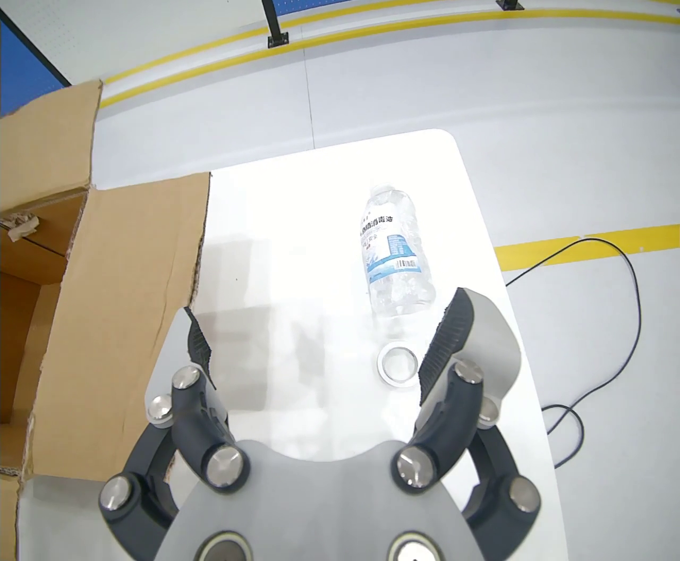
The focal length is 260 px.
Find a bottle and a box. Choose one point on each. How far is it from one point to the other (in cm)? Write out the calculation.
Bottle: at (395, 263), depth ≈ 26.2 cm
Box: at (93, 289), depth ≈ 18.2 cm
Gap in the image plane ≈ 24.1 cm
Depth gap = 26.2 − 18.2 = 8.0 cm
Total distance = √(gap in the image plane² + depth gap²) = √(24.1² + 8.0²) = 25.4 cm
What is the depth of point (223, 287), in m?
0.354
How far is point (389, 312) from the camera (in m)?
0.300
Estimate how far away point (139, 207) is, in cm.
20.3
